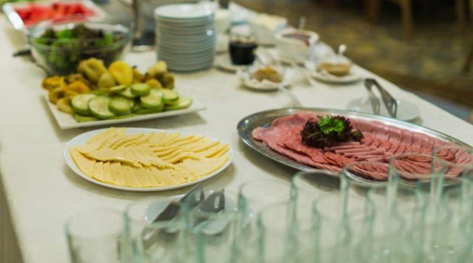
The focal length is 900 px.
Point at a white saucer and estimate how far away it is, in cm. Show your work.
Pixel: (401, 108)
Opposite edges: (348, 104), (419, 112)
Size in the image = sqrt((419 - 348)**2 + (112 - 104)**2) = 71 px
True size ~ 15.3 cm
Depth = focal length * true size / size in the image = 900 * 15.3 / 71 = 193.9 cm
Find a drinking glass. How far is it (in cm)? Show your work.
Pixel: (251, 208)
Opposite edges: (240, 255), (269, 179)
Size in the image = sqrt((269 - 240)**2 + (255 - 179)**2) = 81 px
True size ~ 11.2 cm
Depth = focal length * true size / size in the image = 900 * 11.2 / 81 = 124.4 cm
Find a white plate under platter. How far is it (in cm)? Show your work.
Pixel: (133, 130)
Opposite edges: (63, 152), (224, 169)
Size in the image = sqrt((224 - 63)**2 + (169 - 152)**2) = 162 px
True size ~ 29.6 cm
Depth = focal length * true size / size in the image = 900 * 29.6 / 162 = 164.4 cm
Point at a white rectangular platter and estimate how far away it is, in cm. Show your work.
Pixel: (73, 122)
Opposite edges: (56, 118), (206, 108)
Size in the image = sqrt((206 - 56)**2 + (118 - 108)**2) = 150 px
True size ~ 29.9 cm
Depth = focal length * true size / size in the image = 900 * 29.9 / 150 = 179.4 cm
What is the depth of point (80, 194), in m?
1.514
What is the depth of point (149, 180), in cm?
152.4
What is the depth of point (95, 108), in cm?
178.0
